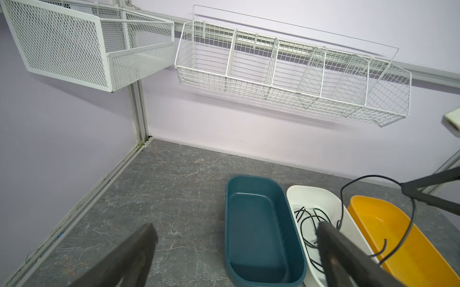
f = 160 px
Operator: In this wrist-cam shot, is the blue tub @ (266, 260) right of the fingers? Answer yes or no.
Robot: Yes.
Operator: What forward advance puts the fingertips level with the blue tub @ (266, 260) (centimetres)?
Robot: About 15.0 centimetres.
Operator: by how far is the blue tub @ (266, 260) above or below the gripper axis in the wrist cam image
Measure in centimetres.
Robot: 30.0 centimetres down.
